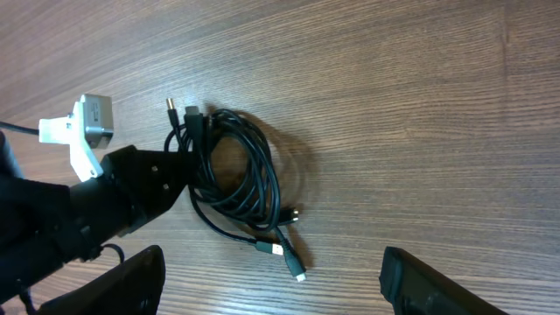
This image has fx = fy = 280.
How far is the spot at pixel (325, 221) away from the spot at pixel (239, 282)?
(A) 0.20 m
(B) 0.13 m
(B) 0.13 m
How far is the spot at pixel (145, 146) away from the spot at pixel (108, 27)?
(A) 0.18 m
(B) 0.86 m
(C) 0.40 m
(A) 0.18 m
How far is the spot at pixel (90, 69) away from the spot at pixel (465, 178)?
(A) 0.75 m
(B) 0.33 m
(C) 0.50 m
(C) 0.50 m
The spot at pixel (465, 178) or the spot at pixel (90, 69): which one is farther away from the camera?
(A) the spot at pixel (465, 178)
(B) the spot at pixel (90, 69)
(B) the spot at pixel (90, 69)
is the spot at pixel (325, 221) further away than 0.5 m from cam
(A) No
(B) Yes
(A) No
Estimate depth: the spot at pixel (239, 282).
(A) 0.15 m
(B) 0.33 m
(B) 0.33 m
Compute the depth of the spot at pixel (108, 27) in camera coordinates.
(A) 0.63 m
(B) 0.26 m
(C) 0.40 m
(C) 0.40 m
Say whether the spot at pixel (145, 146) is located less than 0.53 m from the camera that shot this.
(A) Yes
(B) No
(A) Yes
